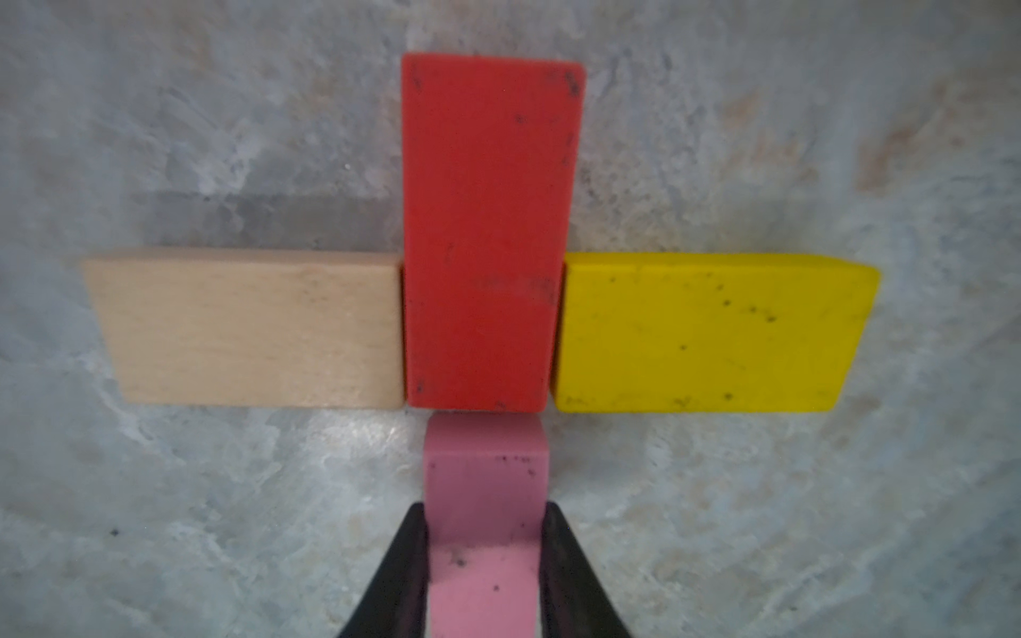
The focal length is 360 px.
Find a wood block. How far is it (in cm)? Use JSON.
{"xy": [248, 325], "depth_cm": 7.2}
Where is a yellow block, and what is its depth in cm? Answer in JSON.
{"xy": [706, 332], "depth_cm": 7.4}
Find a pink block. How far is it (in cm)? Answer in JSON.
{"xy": [486, 469], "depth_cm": 7.8}
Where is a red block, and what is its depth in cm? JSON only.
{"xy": [486, 221], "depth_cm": 6.7}
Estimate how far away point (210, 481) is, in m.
0.100
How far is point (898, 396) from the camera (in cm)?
9.7
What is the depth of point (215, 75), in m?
0.071
